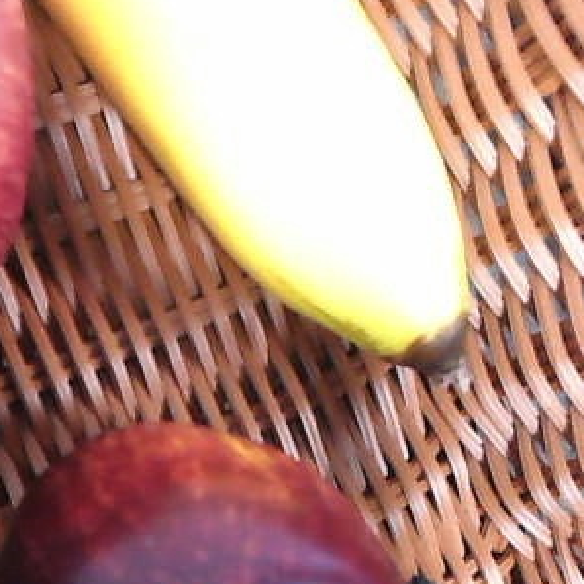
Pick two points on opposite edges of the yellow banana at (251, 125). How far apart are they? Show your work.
Real size ≈ 3.6 cm
Opposite edges: (175, 181), (376, 35)
Size in pixels = √((376 - 175)² + (181 - 35)²) = 248 px
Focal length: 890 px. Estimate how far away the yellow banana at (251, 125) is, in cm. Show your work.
Depth = focal length × real size / size in pixels = 890 × 3.6 / 248 = 12.9 cm
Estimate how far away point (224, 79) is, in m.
0.124
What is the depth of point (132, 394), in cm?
15.8
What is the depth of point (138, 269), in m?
0.159
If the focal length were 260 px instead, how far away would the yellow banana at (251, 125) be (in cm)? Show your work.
Depth = focal length × real size / size in pixels = 260 × 3.6 / 248 = 3.8 cm
